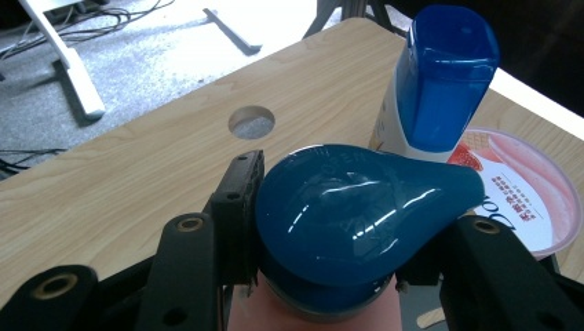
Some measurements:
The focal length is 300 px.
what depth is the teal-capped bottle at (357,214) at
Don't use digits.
seven centimetres
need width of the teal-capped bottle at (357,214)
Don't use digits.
five centimetres
